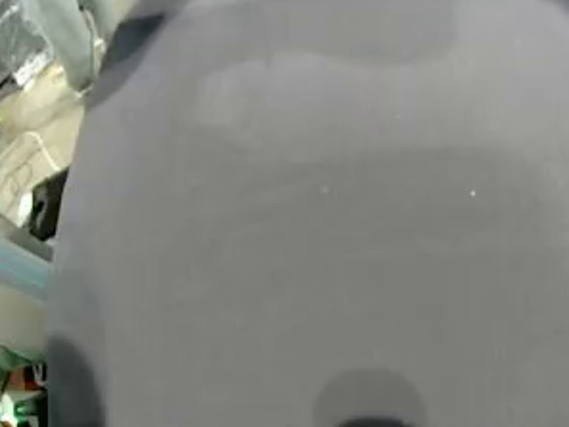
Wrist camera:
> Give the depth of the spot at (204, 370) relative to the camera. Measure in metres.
0.26 m.
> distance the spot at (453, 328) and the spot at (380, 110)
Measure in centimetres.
19 cm.
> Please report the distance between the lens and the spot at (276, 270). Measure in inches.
11 in.
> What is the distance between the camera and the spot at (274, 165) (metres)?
0.32 m.
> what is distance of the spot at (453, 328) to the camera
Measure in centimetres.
23 cm.
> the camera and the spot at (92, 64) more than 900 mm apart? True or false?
True.
